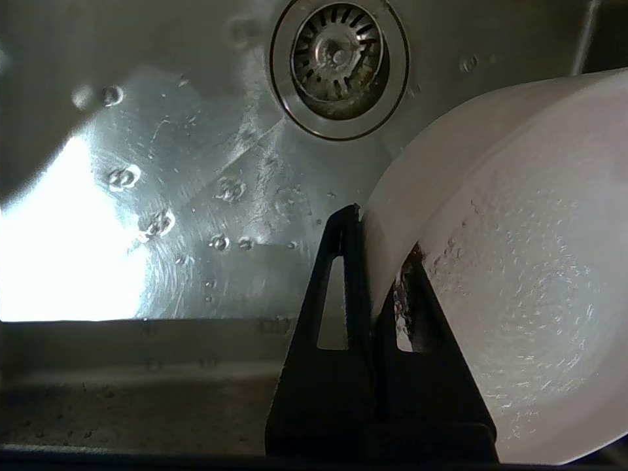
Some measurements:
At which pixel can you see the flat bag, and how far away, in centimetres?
no flat bag in this image
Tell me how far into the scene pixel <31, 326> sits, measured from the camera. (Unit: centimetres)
about 31.0cm
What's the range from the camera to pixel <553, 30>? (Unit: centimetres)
about 38.4cm
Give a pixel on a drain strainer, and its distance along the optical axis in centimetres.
<337, 61>, 34.0cm
